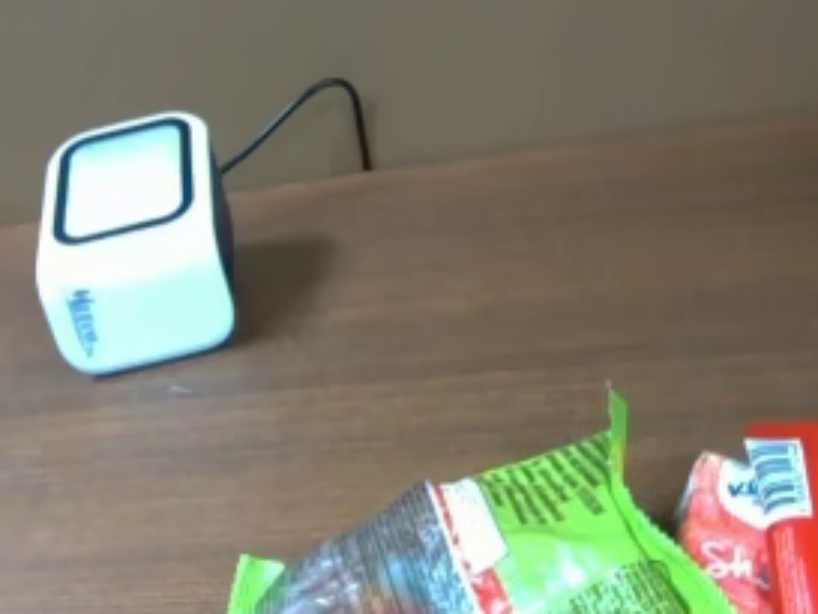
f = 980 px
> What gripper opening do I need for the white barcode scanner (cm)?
9.5
